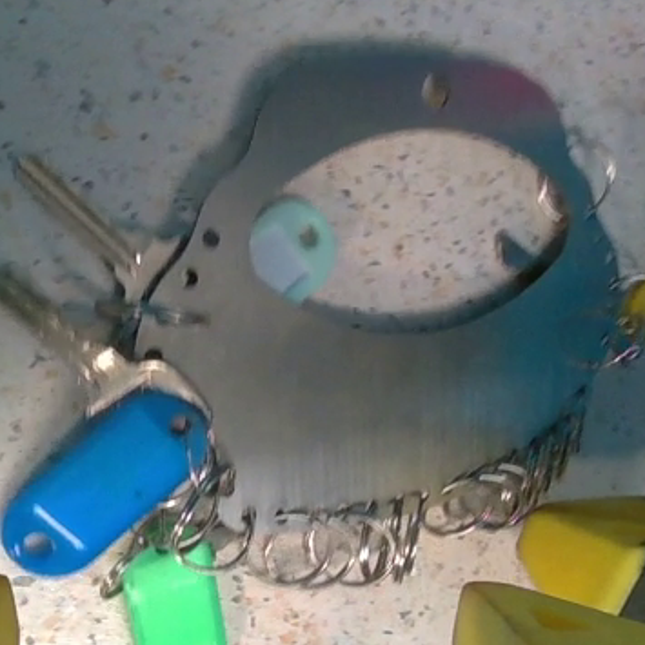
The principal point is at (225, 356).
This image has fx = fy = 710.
Prompt: Suppose the fingertips of the gripper sit at the origin. Along the camera axes, x right, y down, z forward, where is the pale mint tag, in cm?
Response: (1.4, -6.1, 7.6)

